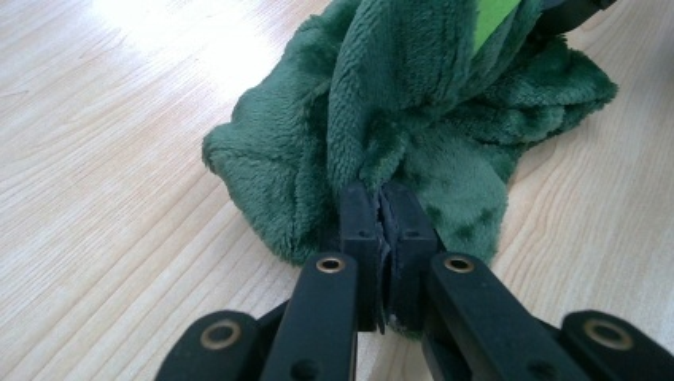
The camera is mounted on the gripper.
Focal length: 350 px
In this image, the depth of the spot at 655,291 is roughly 5 in.
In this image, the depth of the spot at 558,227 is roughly 6 in.
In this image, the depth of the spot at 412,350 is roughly 5 in.
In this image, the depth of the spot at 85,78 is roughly 9 in.
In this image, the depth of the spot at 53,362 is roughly 5 in.
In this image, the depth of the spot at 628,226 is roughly 6 in.
